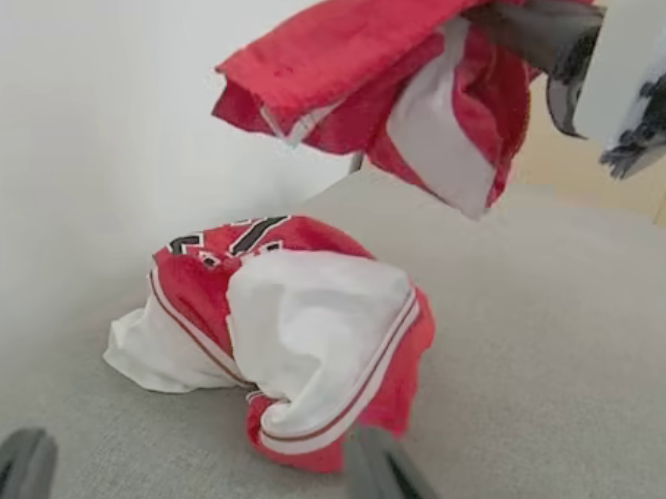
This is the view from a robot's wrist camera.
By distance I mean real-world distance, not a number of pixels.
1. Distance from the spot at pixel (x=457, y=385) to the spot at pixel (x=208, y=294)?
Approximately 18.3 centimetres
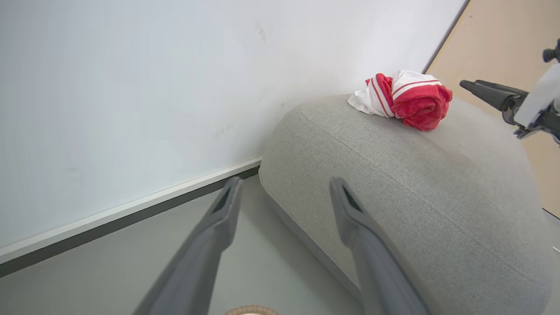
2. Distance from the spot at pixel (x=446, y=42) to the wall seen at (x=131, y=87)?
Approximately 150.1 centimetres
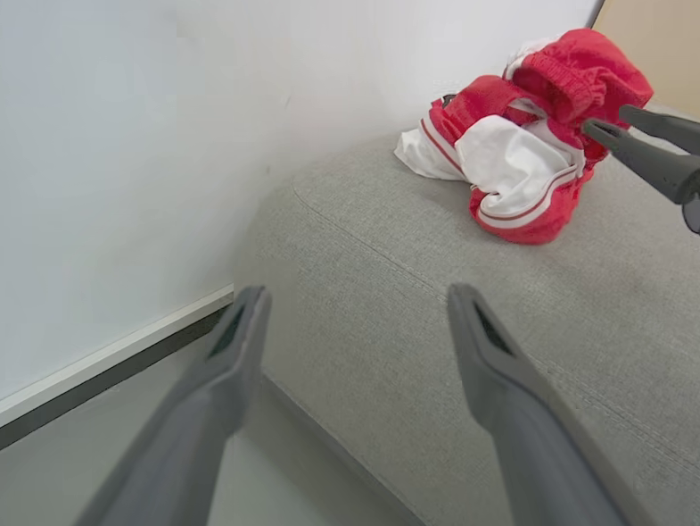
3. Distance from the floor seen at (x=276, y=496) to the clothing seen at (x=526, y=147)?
Approximately 47.3 centimetres
